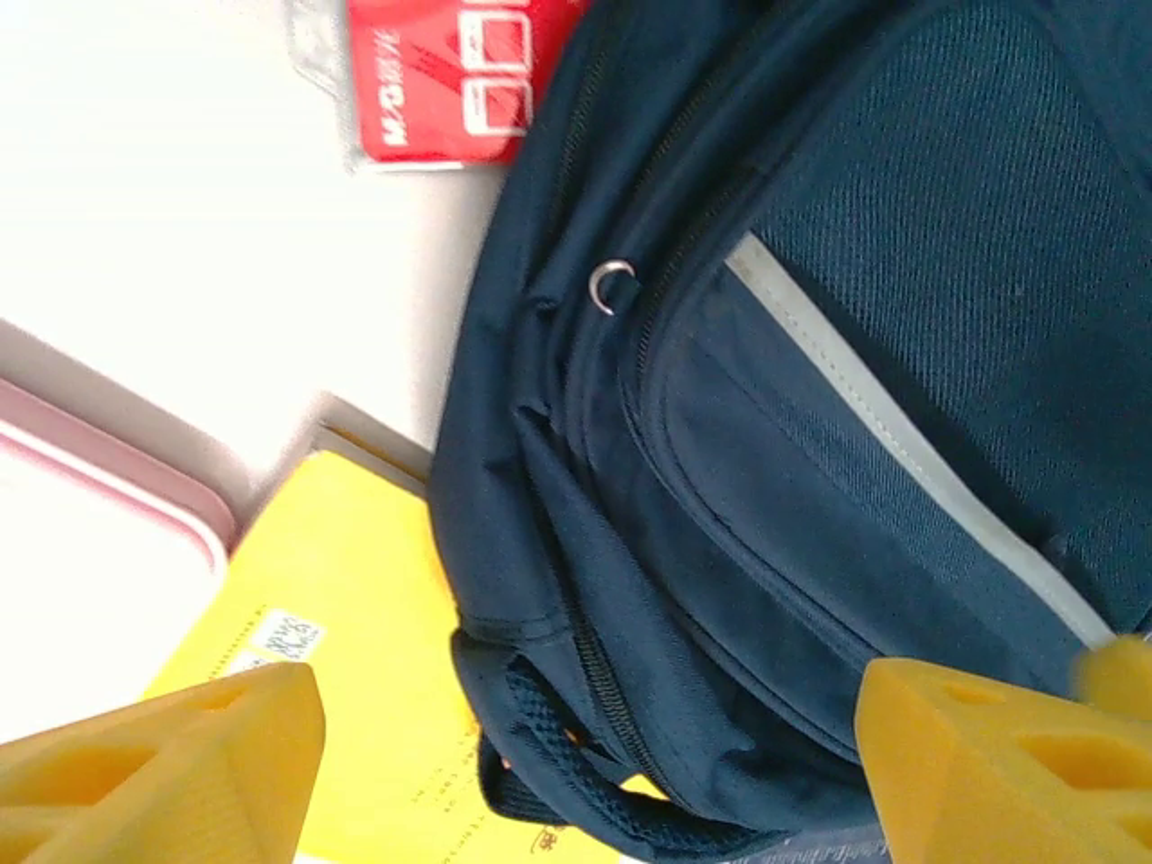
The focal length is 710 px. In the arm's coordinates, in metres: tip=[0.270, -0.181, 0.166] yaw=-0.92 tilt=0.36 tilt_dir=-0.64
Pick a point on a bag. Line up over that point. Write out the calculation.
Bag: pixel (798, 414)
Spot straight below the gripper: (448, 429)
Gap right in the picture ≈ 0.087 m
Gap up in the picture ≈ 0.004 m
Picture right, in the arm's axes = (cos(yaw), sin(yaw)) = (cos(-0.92), sin(-0.92)) = (0.606, -0.796)
Picture up, in the arm's axes = (-sin(yaw), cos(yaw)) = (0.796, 0.606)
Move = gap right × picture right + gap up × picture up = 0.087 × (0.606, -0.796) + 0.004 × (0.796, 0.606) = (0.056, -0.067) m
New position = tip + move = (0.270, -0.181) + (0.056, -0.067) = (0.326, -0.248) m
Distance to move = √(0.056² + (-0.067)²) = 0.087 m
Lined up before the move (within 0.02 m)? 0.087 ≥ 0.02, so no
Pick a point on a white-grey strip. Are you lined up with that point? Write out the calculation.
White-grey strip: pixel (753, 265)
Spot straight below the gripper: (448, 429)
Gap right in the picture ≈ 0.069 m
Gap up in the picture ≈ 0.043 m
Picture right, in the arm's axes = (cos(yaw), sin(yaw)) = (cos(-0.92), sin(-0.92)) = (0.606, -0.796)
Picture up, in the arm's axes = (-sin(yaw), cos(yaw)) = (0.796, 0.606)
Move = gap right × picture right + gap up × picture up = 0.069 × (0.606, -0.796) + 0.043 × (0.796, 0.606) = (0.076, -0.029) m
New position = tip + move = (0.270, -0.181) + (0.076, -0.029) = (0.346, -0.210) m
Distance to move = √(0.076² + (-0.029)²) = 0.081 m
Lined up (within 0.02 m)? 0.081 ≥ 0.02, so no
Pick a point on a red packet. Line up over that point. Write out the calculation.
Red packet: pixel (438, 81)
Spot straight below the gripper: (448, 429)
Gap right in the picture ≈ 0.009 m
Gap up in the picture ≈ 0.089 m
Picture right, in the arm's axes = (cos(yaw), sin(yaw)) = (cos(-0.92), sin(-0.92)) = (0.606, -0.796)
Picture up, in the arm's axes = (-sin(yaw), cos(yaw)) = (0.796, 0.606)
Move = gap right × picture right + gap up × picture up = 0.009 × (0.606, -0.796) + 0.089 × (0.796, 0.606) = (0.076, 0.047) m
New position = tip + move = (0.270, -0.181) + (0.076, 0.047) = (0.346, -0.134) m
Distance to move = √(0.076² + 0.047²) = 0.089 m
Lined up before the move (within 0.02 m)? 0.089 ≥ 0.02, so no
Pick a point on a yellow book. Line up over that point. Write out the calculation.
Yellow book: pixel (337, 585)
Spot straight below the gripper: (448, 429)
Gap right in the picture ≈ -0.035 m
Gap up in the picture ≈ -0.055 m
Picture right, in the arm's axes = (cos(yaw), sin(yaw)) = (cos(-0.92), sin(-0.92)) = (0.606, -0.796)
Picture up, in the arm's axes = (-sin(yaw), cos(yaw)) = (0.796, 0.606)
Move = gap right × picture right + gap up × picture up = -0.035 × (0.606, -0.796) + (-0.055) × (0.796, 0.606) = (-0.065, -0.005) m
New position = tip + move = (0.270, -0.181) + (-0.065, -0.005) = (0.205, -0.186) m
Distance to move = √((-0.065)² + (-0.005)²) = 0.065 m
Lined up before the move (within 0.02 m)? 0.065 ≥ 0.02, so no
